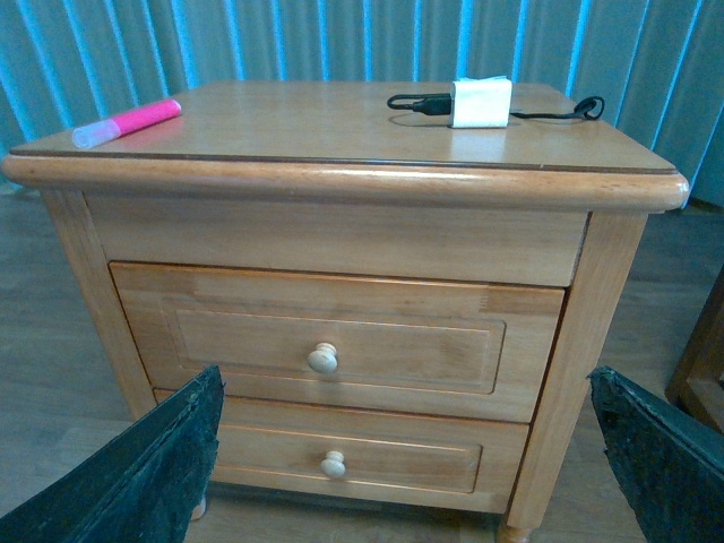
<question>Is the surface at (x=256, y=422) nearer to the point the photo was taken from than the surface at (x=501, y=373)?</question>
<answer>No</answer>
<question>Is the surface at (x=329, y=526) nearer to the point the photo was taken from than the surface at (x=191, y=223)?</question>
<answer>No</answer>
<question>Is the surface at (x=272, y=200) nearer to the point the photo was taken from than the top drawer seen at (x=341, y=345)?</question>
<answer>Yes</answer>
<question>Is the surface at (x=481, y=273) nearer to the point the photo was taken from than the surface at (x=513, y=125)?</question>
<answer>Yes</answer>
